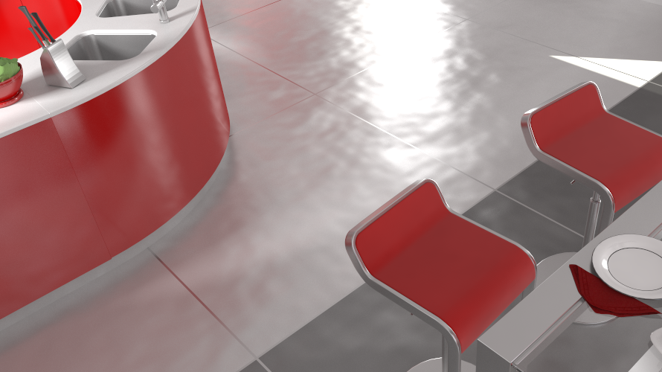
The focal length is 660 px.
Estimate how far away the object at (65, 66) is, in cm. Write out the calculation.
Endpoints: (45, 46), (70, 88)
True size ≈ 20.0 cm
Size in the image = √((70 − 45)² + (88 − 46)²) = 49 px
Depth = focal length × true size ÷ size in the image = 660 × 20.0 ÷ 49 = 269.4 cm
